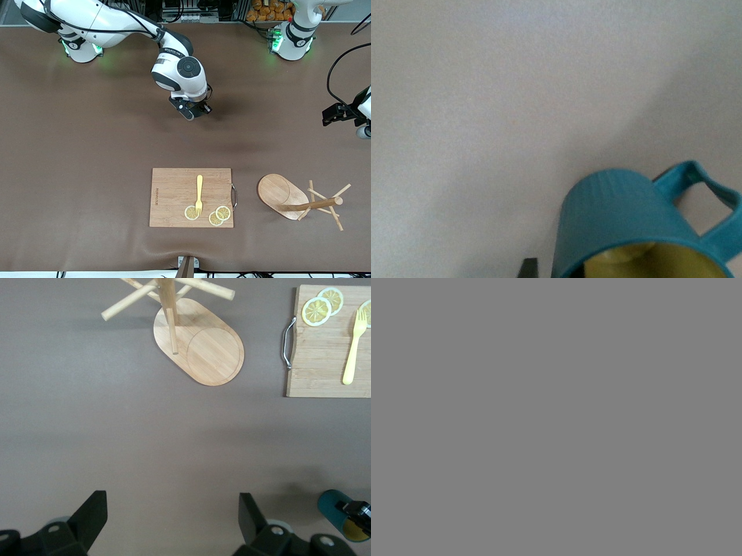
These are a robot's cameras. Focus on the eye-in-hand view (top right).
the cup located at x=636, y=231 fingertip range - 62 millimetres
